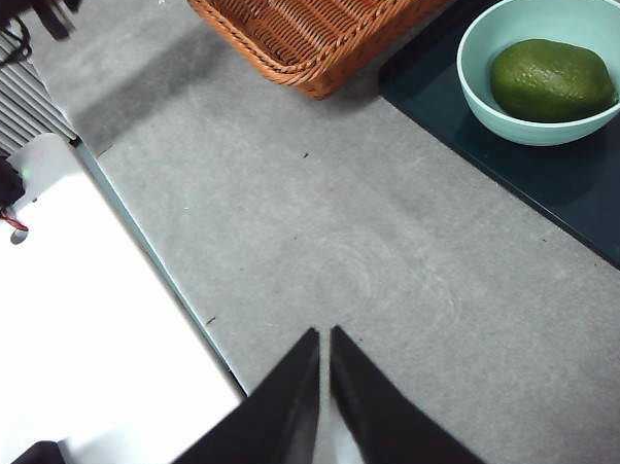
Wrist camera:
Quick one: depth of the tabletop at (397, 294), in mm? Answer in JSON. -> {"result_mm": 330}
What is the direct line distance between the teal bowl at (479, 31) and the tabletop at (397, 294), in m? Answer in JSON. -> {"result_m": 0.200}
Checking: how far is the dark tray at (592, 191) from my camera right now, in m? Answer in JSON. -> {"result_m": 0.319}
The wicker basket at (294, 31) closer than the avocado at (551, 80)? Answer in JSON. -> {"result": false}
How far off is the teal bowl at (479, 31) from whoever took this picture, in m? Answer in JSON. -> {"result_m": 0.334}
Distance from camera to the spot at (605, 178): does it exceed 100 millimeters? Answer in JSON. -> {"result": true}
